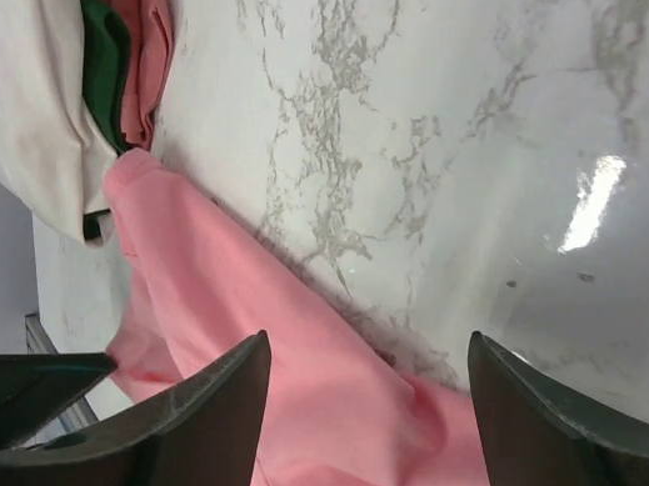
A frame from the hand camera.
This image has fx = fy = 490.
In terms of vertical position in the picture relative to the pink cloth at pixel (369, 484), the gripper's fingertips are further up.
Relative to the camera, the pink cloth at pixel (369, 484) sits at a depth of 19.2 centimetres.
